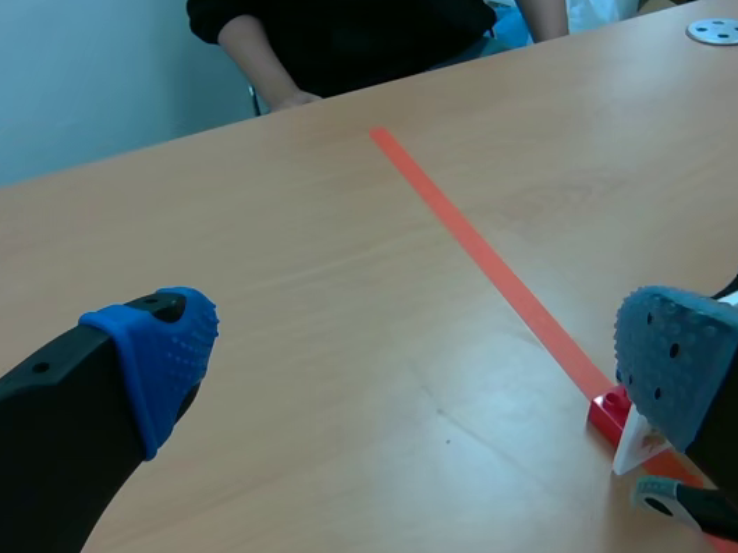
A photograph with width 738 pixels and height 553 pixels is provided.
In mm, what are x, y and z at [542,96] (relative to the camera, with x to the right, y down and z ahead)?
(189, -196, 597)

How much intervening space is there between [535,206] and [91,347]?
0.427 meters

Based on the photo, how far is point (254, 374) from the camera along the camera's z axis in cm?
36.2

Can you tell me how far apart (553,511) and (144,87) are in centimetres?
91.8

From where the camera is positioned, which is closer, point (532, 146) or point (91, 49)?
point (532, 146)

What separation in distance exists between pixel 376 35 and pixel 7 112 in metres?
0.559

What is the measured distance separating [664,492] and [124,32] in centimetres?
95.0

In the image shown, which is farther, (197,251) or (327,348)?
(197,251)

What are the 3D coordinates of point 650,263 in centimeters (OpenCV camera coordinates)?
(21.0, -0.9, 40.4)

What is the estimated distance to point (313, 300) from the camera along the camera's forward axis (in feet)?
1.330

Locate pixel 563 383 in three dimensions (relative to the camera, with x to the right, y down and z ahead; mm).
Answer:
(121, 67, 337)

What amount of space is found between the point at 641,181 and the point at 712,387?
442 mm

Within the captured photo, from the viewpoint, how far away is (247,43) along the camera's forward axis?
843 mm

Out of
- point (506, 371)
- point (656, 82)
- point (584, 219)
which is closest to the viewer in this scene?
point (506, 371)

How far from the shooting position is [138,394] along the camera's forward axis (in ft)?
0.303

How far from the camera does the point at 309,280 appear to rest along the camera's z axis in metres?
0.420

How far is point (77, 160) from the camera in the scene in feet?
2.978

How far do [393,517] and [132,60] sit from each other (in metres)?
0.873

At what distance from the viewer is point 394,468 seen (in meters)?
0.308

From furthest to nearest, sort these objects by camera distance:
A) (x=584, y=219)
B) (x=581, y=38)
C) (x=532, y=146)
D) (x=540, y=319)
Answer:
(x=581, y=38), (x=532, y=146), (x=584, y=219), (x=540, y=319)

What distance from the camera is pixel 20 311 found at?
1.387 feet

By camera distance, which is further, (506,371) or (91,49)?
(91,49)

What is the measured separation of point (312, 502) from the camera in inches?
11.72
